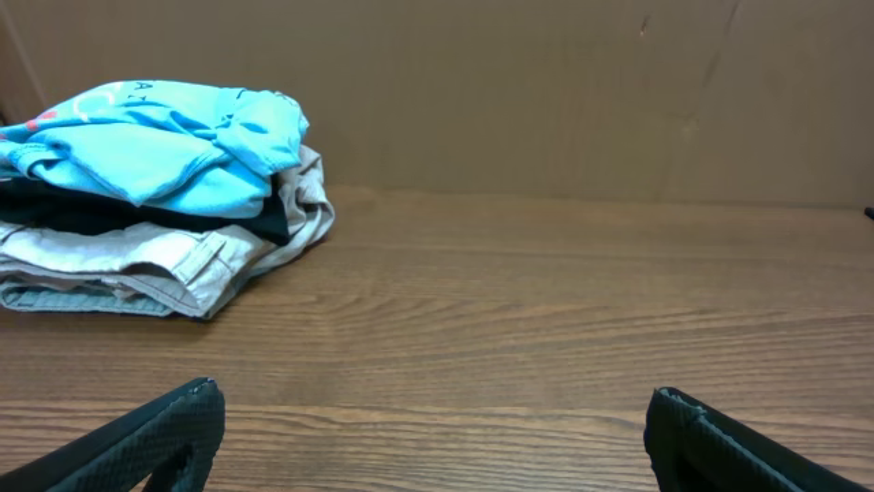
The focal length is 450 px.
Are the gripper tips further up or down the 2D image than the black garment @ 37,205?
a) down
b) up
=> a)
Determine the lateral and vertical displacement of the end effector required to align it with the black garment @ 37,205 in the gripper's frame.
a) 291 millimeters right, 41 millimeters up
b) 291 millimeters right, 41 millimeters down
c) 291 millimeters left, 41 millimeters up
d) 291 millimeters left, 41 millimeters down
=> d)
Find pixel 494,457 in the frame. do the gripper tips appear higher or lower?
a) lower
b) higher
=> b)
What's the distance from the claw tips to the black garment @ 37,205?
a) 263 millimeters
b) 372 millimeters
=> b)
